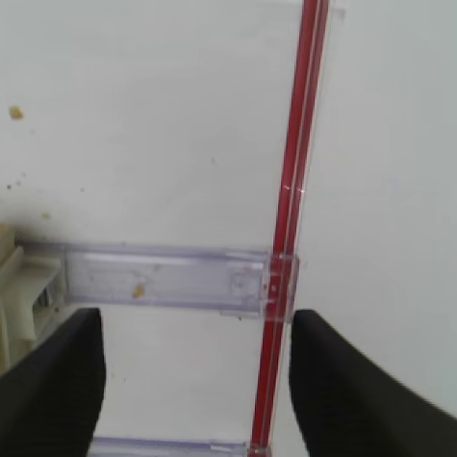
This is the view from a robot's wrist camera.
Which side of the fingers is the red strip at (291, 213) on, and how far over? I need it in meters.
Just about 0.046 meters right.
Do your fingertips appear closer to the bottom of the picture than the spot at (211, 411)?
No.
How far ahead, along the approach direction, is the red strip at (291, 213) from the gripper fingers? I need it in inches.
Roughly 4.4 inches.
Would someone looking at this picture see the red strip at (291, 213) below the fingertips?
No.
